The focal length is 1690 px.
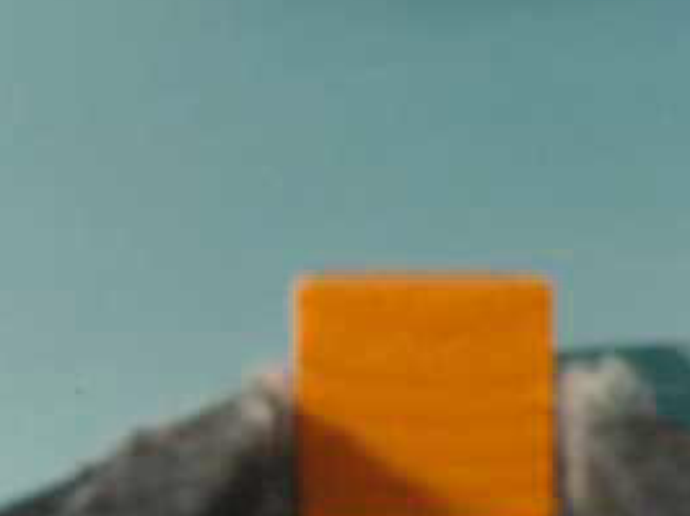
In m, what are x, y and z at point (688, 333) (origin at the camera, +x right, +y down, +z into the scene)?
(0.063, 0.014, 0.308)

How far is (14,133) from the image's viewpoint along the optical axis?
318 mm

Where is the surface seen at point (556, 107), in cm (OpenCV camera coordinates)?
(3.9, -2.8, 31.0)

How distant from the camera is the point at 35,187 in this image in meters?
0.318

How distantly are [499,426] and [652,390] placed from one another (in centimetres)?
16.2

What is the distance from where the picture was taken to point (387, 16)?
312mm

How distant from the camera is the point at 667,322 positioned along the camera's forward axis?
0.308m

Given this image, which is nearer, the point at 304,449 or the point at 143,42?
the point at 304,449

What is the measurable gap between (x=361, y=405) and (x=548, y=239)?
162mm

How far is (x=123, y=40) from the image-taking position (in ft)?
1.038

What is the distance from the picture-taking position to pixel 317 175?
0.314 m

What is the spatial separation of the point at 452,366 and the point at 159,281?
16.9 centimetres

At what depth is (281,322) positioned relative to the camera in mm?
314

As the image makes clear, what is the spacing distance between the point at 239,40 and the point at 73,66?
3.1 centimetres

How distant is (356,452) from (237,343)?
16.3 centimetres

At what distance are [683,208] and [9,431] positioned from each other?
0.132 metres

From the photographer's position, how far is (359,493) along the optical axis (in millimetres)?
153

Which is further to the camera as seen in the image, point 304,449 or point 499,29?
point 499,29

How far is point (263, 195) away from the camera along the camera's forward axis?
31.4 cm

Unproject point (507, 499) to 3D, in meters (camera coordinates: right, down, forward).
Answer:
(0.015, 0.022, 0.152)
